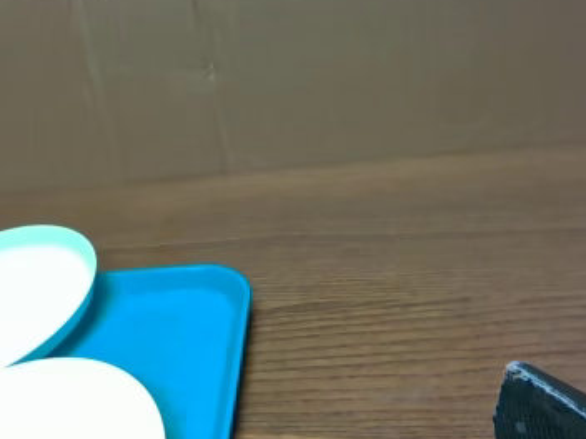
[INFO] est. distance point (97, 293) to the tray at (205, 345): 127 mm
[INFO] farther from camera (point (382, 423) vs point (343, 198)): point (343, 198)
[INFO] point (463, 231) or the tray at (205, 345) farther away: point (463, 231)
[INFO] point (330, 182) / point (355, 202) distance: 54 mm
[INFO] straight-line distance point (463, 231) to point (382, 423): 207 mm
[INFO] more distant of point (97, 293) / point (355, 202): point (355, 202)
